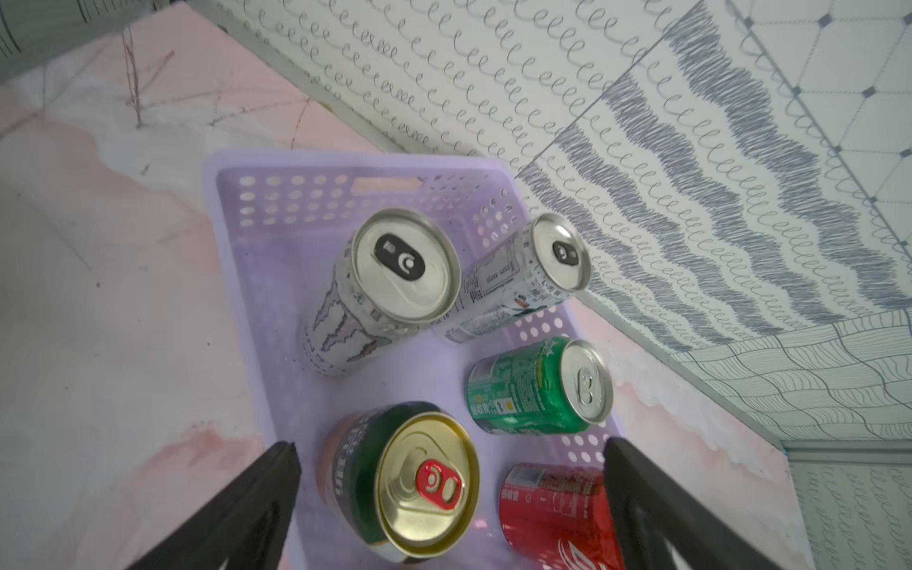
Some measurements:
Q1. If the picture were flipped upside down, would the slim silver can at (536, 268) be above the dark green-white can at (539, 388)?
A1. No

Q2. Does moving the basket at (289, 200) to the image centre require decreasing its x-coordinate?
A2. No

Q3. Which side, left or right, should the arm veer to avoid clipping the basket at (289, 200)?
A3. Right

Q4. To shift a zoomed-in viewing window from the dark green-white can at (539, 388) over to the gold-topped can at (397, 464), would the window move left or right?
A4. Left

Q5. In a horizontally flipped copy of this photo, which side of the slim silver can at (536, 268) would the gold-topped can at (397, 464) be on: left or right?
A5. Right

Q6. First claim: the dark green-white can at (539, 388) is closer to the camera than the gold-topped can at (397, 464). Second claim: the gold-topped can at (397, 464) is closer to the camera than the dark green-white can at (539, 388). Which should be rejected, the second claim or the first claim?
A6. The first claim

